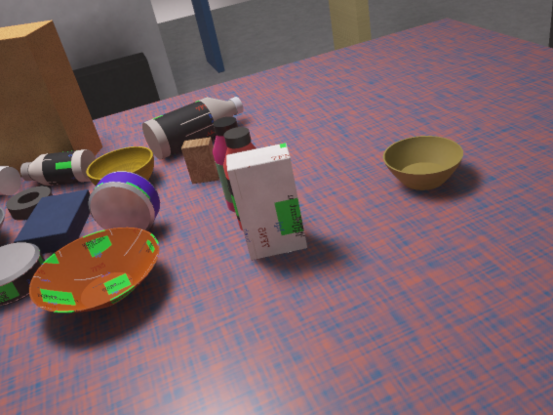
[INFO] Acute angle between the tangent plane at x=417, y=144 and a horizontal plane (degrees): 64
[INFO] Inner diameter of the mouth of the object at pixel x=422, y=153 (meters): 0.10
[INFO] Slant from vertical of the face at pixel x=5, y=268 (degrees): 90
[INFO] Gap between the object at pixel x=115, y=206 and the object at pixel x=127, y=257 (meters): 0.03
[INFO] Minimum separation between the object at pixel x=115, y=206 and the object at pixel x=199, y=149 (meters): 0.09
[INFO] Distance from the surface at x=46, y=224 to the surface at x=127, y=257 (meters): 0.16
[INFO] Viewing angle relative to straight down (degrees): 57
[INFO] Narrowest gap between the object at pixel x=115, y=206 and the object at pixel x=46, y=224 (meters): 0.04
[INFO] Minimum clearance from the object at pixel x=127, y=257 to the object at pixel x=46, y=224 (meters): 0.05
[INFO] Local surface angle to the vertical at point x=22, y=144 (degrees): 0
